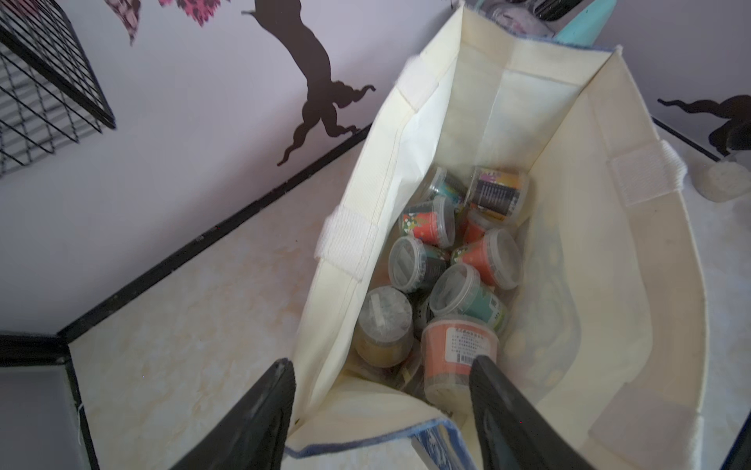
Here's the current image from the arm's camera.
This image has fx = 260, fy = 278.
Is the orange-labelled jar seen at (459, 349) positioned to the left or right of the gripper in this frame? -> right
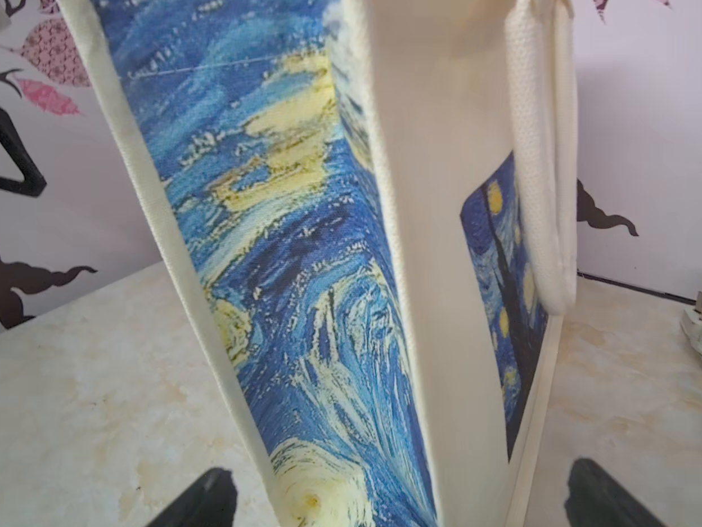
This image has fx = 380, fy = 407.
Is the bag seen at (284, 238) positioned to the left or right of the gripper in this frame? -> left
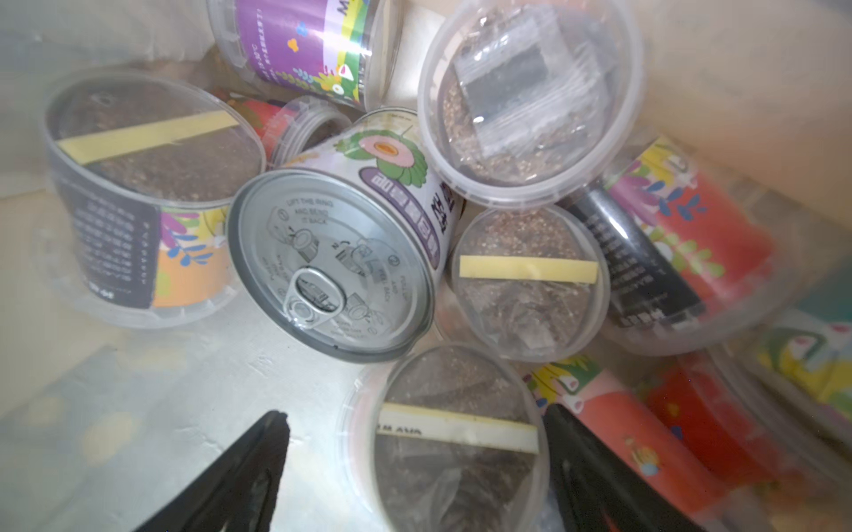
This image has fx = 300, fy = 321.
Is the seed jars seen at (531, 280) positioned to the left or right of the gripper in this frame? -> right
